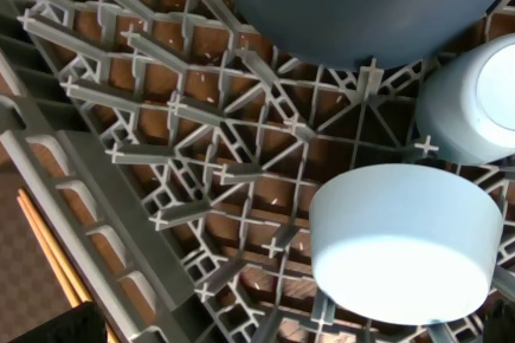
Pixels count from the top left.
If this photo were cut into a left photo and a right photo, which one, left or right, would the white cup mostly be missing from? Left.
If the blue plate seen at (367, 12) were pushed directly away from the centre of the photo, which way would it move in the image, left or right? Right.
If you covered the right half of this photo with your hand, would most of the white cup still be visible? No.
